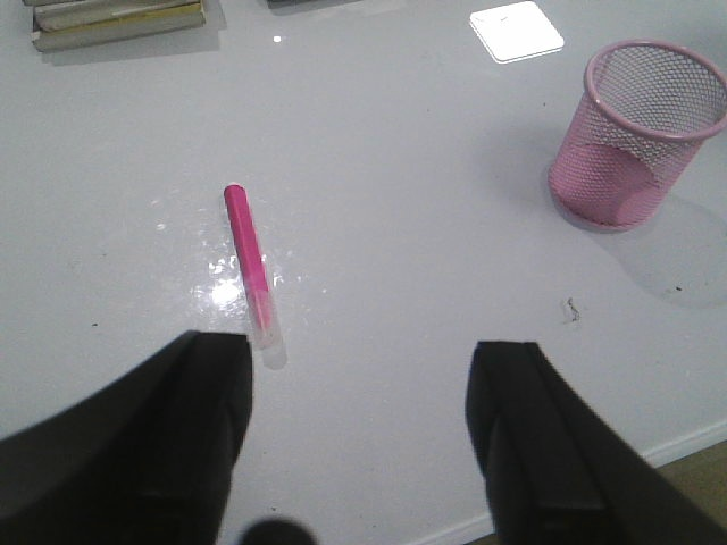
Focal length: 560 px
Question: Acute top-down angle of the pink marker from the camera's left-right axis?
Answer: About 74 degrees.

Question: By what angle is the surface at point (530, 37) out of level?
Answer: About 0 degrees.

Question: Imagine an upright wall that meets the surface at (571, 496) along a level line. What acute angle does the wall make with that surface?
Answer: About 53 degrees.

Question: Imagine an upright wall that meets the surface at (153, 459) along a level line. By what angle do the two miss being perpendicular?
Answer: About 33 degrees.

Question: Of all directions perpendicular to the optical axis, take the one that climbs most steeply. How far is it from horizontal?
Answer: About 30 degrees.

